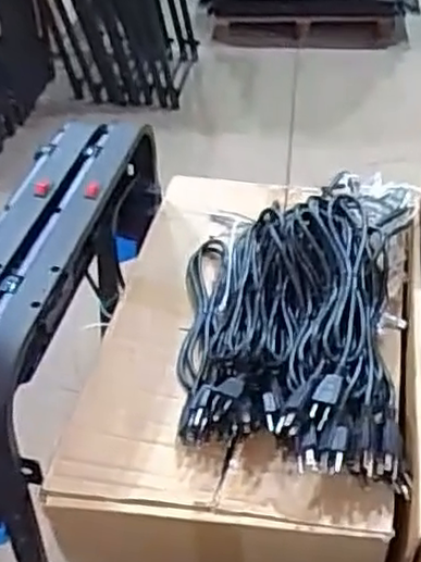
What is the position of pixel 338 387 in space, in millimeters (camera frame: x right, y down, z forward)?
(125, 104, 701)

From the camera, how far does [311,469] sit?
69.0cm

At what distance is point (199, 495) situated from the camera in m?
0.704

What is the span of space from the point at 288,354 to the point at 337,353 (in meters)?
0.055

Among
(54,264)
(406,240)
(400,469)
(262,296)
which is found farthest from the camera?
(406,240)

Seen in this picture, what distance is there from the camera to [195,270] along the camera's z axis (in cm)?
95.6

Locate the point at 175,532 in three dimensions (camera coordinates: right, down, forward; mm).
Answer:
(-32, 239, 691)

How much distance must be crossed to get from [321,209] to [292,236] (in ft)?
0.157

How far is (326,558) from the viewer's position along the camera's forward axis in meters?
0.671

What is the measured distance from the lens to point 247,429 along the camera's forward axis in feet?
2.463

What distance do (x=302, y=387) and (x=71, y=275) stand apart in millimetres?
254

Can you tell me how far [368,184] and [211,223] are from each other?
0.729ft

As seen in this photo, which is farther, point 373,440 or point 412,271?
point 412,271

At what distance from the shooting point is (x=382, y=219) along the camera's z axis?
928mm

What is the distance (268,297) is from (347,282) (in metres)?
0.102

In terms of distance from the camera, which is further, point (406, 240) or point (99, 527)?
point (406, 240)

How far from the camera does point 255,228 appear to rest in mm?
947

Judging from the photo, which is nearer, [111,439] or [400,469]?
[400,469]

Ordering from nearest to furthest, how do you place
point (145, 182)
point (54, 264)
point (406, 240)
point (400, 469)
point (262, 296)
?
point (400, 469) → point (54, 264) → point (262, 296) → point (406, 240) → point (145, 182)

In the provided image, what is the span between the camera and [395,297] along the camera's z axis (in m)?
0.868

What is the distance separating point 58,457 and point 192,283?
0.293 m

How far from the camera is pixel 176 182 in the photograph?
1086 millimetres

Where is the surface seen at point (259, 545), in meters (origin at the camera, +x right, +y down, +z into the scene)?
(0.046, 0.249, 0.675)
